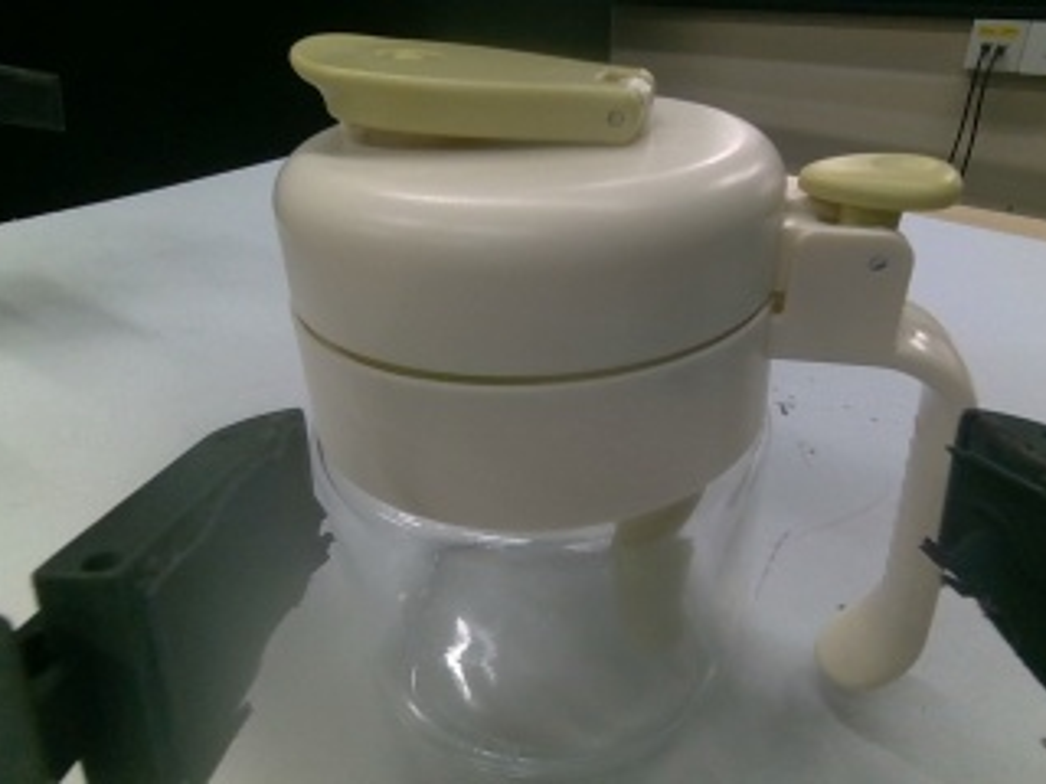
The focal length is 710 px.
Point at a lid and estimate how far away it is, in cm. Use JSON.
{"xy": [501, 256], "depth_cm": 8.2}
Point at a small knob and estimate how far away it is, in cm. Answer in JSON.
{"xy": [867, 187], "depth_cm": 9.8}
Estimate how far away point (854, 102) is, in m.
1.381
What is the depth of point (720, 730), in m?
0.148
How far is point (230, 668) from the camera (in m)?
0.065
